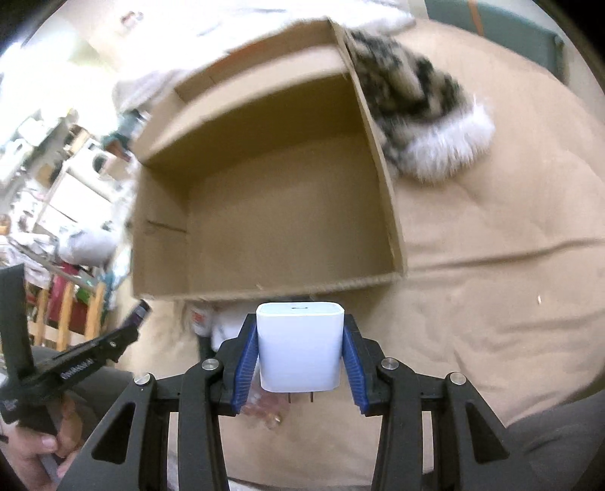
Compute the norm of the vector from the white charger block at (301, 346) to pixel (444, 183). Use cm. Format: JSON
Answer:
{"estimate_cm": 25.8}
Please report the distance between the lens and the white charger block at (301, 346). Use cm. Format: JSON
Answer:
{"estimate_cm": 10.3}
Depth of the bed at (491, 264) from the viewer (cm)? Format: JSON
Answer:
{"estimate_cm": 17.9}
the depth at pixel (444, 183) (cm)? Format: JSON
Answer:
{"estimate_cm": 23.5}
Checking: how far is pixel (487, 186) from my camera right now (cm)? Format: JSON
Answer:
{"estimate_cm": 20.8}
